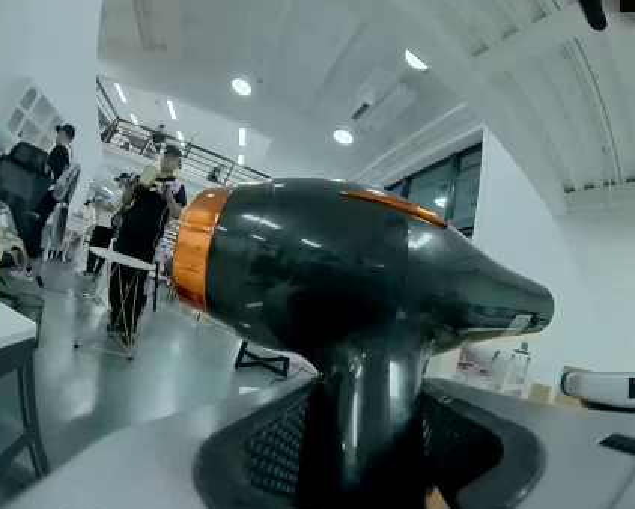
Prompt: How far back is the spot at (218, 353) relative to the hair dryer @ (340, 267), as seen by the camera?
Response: I'd say 6.6 feet.

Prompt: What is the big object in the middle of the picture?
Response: A hair dryer.

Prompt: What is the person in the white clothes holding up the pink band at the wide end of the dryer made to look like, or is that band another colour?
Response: The band is orange, not pink.

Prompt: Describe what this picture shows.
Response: A dark hair dryer with orange trim stands up close in a bright, white-walled indoor space, with people standing in the background on the left.

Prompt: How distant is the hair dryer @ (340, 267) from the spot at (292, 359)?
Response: Estimated: 9.0 feet.

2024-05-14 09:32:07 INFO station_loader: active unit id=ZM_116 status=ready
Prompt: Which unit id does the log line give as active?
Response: The active unit id is ZM_116.

